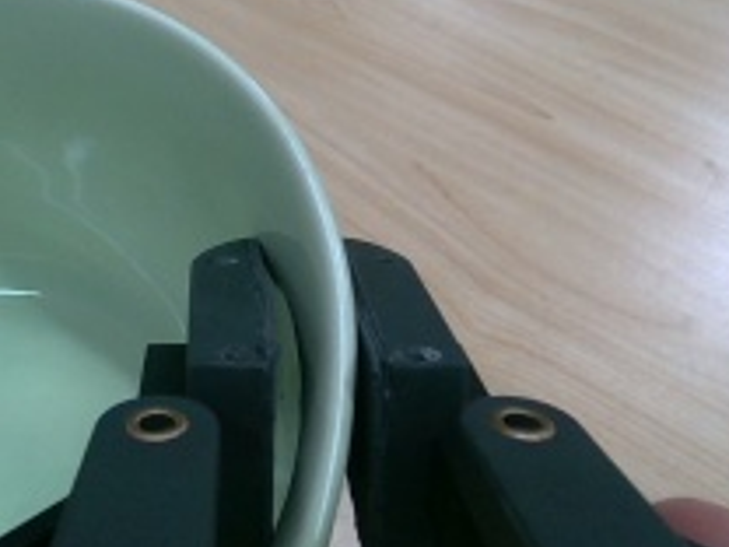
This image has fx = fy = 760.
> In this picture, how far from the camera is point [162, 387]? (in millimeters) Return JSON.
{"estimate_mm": 78}
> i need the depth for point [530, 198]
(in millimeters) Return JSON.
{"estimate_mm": 268}
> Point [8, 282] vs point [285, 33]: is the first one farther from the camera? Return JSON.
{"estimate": false}
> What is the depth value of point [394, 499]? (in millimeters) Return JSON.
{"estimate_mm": 77}
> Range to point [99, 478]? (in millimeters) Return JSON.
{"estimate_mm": 59}
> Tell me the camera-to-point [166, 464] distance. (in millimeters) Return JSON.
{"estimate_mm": 61}
